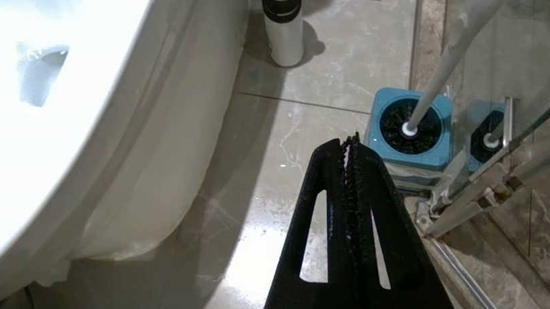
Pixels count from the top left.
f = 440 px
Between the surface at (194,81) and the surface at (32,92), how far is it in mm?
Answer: around 195 millimeters
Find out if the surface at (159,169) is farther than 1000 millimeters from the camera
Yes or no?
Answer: no
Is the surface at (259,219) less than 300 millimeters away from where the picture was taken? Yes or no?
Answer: no
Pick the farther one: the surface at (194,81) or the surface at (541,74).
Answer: the surface at (194,81)
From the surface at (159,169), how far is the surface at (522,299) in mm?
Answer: around 519 millimeters
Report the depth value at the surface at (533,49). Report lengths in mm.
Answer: around 328 millimeters
